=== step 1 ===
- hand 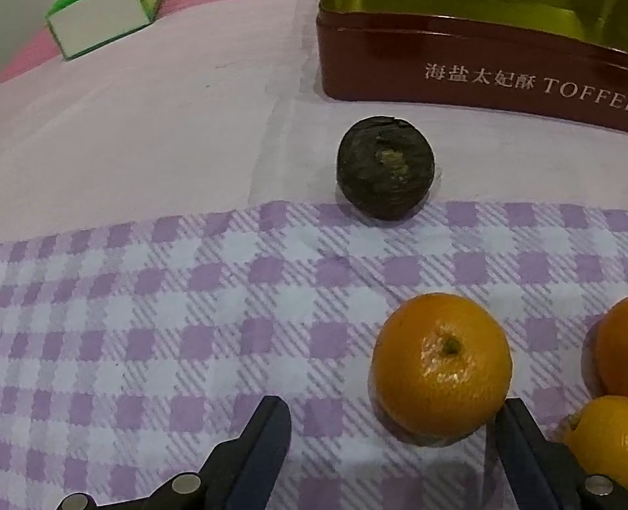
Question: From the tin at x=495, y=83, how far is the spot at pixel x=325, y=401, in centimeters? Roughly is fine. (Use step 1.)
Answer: Around 16 cm.

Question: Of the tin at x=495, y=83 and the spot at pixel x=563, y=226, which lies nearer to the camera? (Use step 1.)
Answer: The spot at pixel x=563, y=226, I think.

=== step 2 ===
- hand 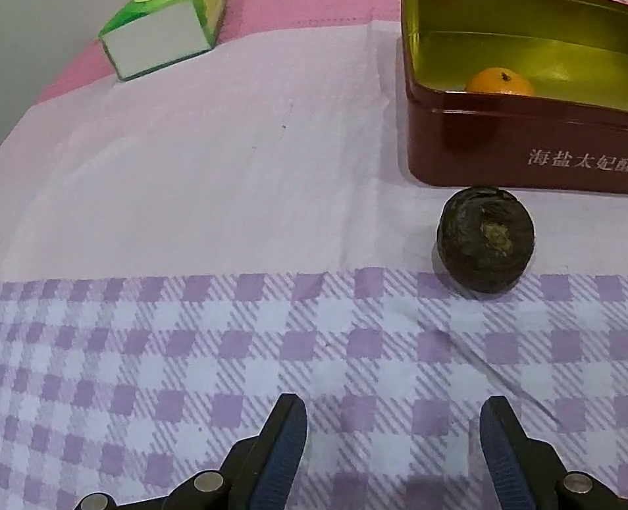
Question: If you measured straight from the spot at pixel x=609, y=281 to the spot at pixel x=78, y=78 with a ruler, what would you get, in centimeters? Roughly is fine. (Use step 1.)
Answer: About 39 cm, straight-line.

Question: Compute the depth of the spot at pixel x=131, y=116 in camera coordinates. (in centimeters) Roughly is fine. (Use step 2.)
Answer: It's roughly 29 cm from the lens.

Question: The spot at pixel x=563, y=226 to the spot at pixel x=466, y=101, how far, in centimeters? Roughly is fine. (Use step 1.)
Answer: Around 8 cm.

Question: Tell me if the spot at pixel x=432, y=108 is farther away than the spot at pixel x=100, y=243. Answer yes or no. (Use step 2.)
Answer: No

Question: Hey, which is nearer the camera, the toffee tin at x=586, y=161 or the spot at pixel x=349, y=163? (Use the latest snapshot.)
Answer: The toffee tin at x=586, y=161 is the nearer one.

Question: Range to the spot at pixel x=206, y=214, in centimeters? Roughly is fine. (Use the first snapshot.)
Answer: The spot at pixel x=206, y=214 sits about 17 cm away.

